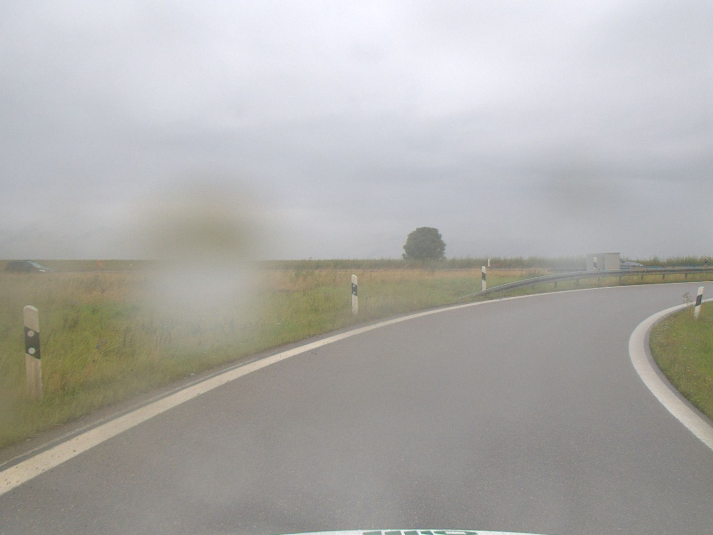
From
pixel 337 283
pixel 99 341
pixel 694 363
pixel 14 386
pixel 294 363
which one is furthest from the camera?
pixel 337 283

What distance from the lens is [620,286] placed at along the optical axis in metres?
30.6

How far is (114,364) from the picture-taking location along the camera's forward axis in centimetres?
929

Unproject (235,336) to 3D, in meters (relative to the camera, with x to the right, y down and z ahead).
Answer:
(-2.23, 1.21, 13.49)

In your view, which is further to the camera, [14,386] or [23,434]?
[14,386]

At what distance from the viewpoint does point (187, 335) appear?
13.6 metres

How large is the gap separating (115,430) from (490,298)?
18.3m

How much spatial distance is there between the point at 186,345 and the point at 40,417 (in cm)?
507

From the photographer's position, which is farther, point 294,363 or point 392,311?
point 392,311

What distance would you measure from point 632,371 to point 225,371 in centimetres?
580

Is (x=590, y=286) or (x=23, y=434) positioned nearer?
(x=23, y=434)

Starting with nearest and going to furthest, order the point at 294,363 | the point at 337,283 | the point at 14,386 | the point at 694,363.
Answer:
the point at 14,386 < the point at 294,363 < the point at 694,363 < the point at 337,283

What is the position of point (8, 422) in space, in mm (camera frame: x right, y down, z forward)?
(-3028, 1280, 6398)

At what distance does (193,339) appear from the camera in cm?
1294

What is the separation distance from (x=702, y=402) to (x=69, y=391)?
689 centimetres

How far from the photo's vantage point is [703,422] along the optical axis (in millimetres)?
7244

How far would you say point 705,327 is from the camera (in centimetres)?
1551

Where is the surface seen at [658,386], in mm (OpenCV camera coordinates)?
(3893, 1461, 9185)

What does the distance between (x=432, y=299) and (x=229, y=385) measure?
13.5m

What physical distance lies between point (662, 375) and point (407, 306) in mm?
9929

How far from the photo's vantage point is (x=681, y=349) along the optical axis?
40.2 feet

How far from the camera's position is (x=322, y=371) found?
31.3ft

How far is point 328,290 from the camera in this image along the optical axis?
26.7 m
